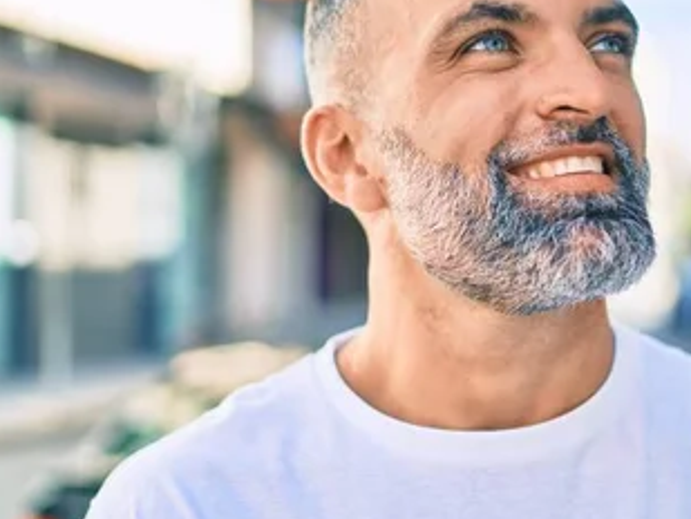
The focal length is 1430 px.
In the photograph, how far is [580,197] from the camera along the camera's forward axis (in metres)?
1.68

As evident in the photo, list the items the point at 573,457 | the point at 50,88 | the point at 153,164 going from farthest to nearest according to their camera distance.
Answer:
1. the point at 153,164
2. the point at 50,88
3. the point at 573,457

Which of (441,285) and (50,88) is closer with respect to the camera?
(441,285)

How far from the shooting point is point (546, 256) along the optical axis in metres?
1.66

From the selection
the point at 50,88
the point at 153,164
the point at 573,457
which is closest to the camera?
the point at 573,457

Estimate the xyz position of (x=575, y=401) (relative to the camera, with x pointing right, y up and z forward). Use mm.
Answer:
(279, -172, 1723)

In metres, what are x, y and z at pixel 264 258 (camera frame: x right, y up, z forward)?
(-1.63, 0.02, 29.45)

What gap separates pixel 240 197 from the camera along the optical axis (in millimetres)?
28892

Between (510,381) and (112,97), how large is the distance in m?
20.5

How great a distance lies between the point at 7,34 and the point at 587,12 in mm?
17848

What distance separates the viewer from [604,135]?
168 cm

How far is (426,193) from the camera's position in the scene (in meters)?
1.75

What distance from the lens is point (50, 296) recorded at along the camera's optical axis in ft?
72.0

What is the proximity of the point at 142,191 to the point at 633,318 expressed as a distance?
14530 mm

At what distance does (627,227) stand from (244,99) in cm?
2537

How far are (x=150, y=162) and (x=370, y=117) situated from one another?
2395cm

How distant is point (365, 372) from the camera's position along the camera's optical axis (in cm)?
182

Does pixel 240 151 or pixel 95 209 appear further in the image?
pixel 240 151

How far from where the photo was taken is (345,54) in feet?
6.15

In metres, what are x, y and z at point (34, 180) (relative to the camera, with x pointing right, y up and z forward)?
(-4.60, 1.18, 21.76)

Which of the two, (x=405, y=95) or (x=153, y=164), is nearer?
(x=405, y=95)

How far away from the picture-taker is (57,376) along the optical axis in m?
21.3

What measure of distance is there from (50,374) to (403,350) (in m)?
20.1
